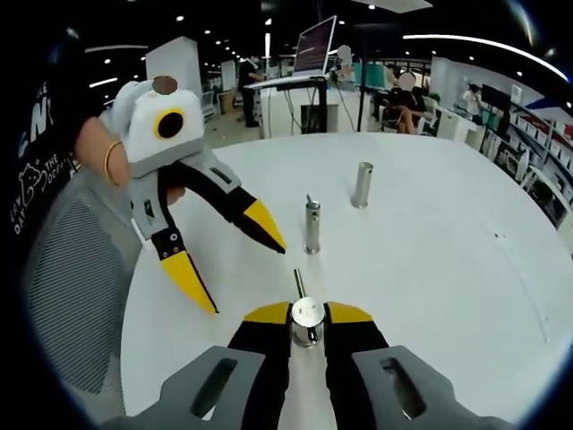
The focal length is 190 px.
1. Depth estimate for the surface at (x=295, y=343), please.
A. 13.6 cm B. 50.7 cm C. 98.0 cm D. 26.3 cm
A. 13.6 cm
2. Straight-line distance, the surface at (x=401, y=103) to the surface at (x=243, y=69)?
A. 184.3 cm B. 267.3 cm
B. 267.3 cm
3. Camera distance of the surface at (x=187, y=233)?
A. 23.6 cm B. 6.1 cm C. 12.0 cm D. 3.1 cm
A. 23.6 cm
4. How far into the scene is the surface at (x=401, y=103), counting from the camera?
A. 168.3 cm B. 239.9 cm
A. 168.3 cm
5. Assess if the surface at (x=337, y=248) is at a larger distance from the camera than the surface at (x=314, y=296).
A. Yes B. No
A. Yes
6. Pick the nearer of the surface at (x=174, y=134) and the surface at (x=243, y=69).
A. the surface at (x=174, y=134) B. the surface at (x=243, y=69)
A. the surface at (x=174, y=134)
